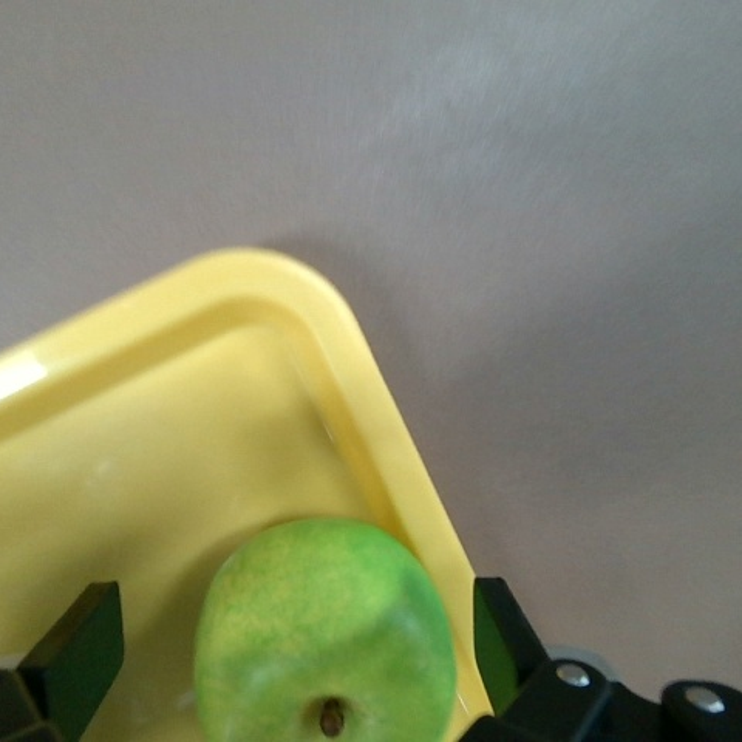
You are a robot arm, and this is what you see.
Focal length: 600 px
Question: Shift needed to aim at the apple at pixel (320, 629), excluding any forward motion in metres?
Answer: Shift it 0.006 metres to the right and 0.008 metres down.

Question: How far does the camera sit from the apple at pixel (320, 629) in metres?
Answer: 0.158 metres, roughly.

